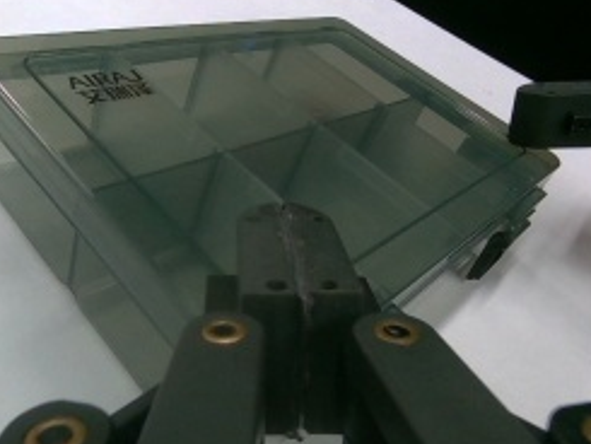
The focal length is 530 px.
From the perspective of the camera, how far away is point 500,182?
0.206m

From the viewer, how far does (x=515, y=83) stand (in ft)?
1.551

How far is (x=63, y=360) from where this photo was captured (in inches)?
5.17

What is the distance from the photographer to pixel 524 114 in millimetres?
222

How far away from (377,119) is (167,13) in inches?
7.07

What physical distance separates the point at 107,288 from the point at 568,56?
0.910 metres

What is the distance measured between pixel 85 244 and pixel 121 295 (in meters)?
0.017

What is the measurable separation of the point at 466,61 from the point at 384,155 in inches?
12.62

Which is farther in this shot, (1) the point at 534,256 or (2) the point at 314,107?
(1) the point at 534,256

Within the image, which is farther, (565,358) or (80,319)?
(565,358)

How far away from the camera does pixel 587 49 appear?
84.6 centimetres

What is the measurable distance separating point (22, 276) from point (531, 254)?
8.94 inches

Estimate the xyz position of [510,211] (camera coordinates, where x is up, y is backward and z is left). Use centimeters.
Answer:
(0.4, -19.9, -7.6)

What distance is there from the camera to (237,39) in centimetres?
22.8

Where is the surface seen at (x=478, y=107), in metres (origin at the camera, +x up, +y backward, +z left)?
(0.051, -0.245, -0.081)

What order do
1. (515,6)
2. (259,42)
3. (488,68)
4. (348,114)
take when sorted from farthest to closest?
(515,6) → (488,68) → (259,42) → (348,114)

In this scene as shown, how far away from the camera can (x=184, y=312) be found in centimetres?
9.8

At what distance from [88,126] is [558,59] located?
2.950ft

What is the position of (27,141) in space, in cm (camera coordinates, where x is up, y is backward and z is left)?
(2.1, -13.0, 7.0)

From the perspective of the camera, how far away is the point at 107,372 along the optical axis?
134 millimetres

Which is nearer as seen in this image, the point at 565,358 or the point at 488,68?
the point at 565,358

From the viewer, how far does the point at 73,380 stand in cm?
12.9

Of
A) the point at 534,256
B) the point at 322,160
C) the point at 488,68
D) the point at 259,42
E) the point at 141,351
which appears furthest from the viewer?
the point at 488,68
